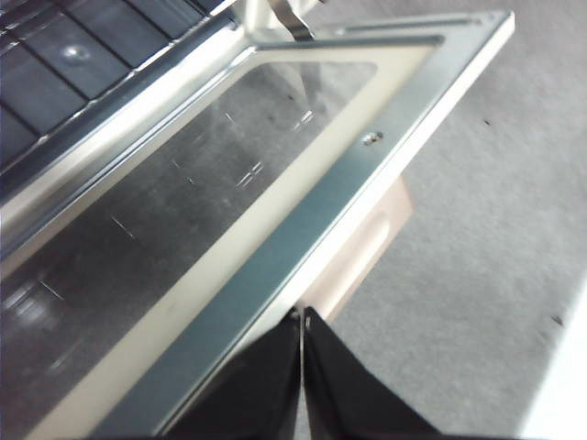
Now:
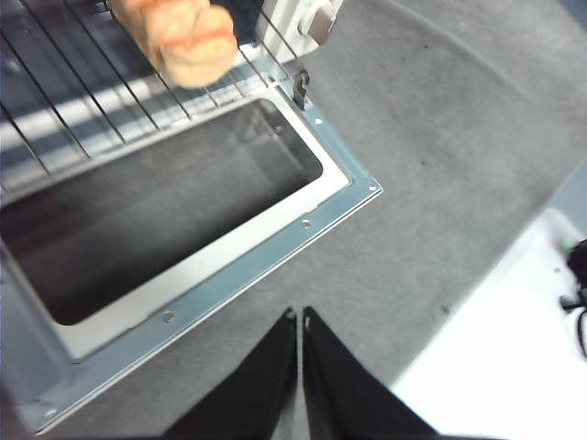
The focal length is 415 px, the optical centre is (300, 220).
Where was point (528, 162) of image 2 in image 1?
out of view
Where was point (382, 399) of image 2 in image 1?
on the gripper
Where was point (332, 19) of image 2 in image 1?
out of view
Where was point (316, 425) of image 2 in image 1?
on the gripper
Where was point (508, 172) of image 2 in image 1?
out of view
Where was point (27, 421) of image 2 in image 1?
out of view
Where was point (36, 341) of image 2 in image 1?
out of view
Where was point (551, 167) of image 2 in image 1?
out of view
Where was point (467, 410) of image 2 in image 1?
out of view
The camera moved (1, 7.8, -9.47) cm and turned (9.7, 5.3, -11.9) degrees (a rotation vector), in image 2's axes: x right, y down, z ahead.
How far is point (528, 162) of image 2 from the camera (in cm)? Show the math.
Match in image 1: out of view, so can't triangulate
Depth by eye ≈ 52.1 cm
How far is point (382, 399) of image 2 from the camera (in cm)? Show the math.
Match in image 1: it moves with the camera, so can't triangulate
Depth by eye ≈ 7.4 cm
